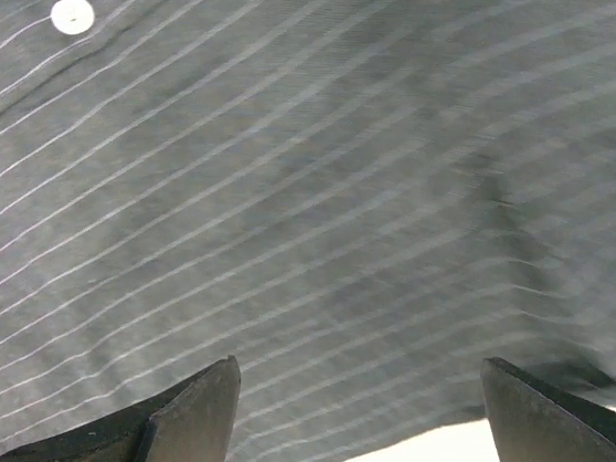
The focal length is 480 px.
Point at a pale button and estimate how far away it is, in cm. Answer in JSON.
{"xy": [71, 13], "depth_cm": 16.9}
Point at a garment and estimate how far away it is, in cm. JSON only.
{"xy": [360, 180], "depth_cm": 17.9}
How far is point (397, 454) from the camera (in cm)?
22.9
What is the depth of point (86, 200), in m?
0.193
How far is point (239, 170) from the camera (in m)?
0.184
